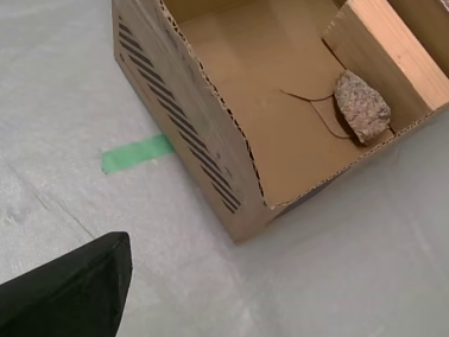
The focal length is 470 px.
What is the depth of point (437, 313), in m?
0.41
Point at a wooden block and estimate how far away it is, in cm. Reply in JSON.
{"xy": [372, 42], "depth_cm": 41.8}
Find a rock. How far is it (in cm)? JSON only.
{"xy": [364, 107], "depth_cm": 43.0}
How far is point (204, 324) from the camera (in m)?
0.36
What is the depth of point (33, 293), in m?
0.07
